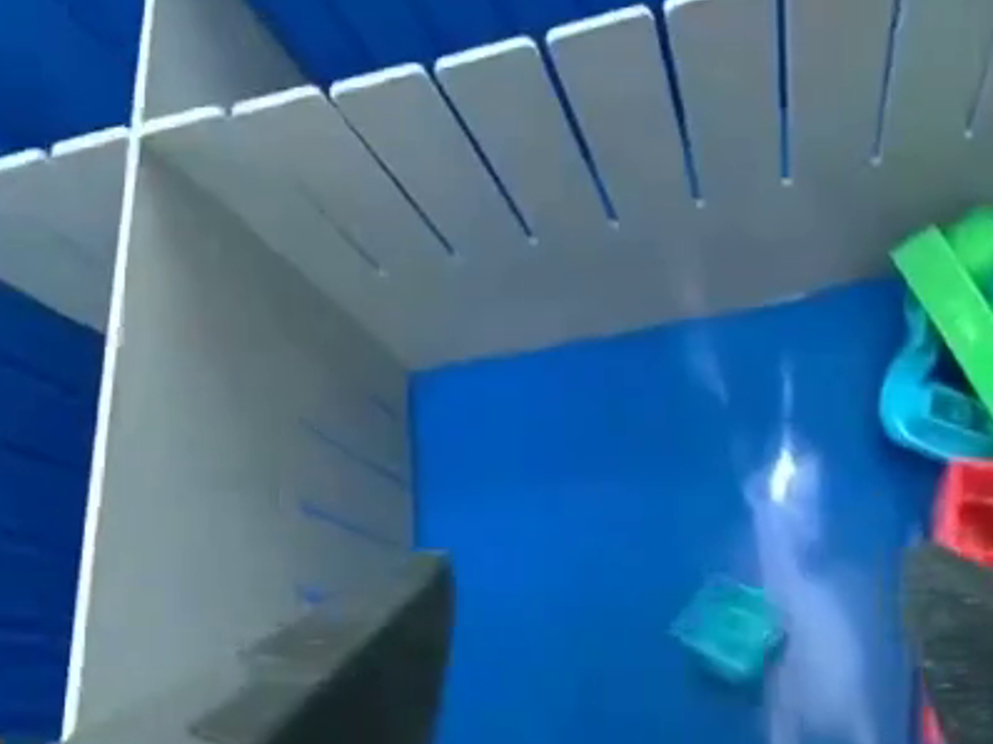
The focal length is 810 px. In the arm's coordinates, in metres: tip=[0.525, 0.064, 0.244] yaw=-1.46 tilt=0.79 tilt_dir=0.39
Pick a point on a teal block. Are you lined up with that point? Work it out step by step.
Teal block: at (729, 632)
Where the gripper would land, going straight down: (794, 715)
Error right in the image ≈ -0.022 m
Error up in the image ≈ 0.030 m
Image right, in the arm's axes = (cos(yaw), sin(yaw)) = (cos(-1.46), sin(-1.46)) = (0.111, -0.994)
Image up, in the arm's axes = (-sin(yaw), cos(yaw)) = (0.994, 0.111)
Move = error right × image right + error up × image up = -0.022 × (0.111, -0.994) + 0.030 × (0.994, 0.111) = (0.027, 0.025) m
Goal = tip + move = (0.525, 0.064) + (0.027, 0.025) = (0.552, 0.089) m
Distance to move = √(0.027² + 0.025²) = 0.037 m
Lined up (within 0.02 m)? 0.037 ≥ 0.02, so no
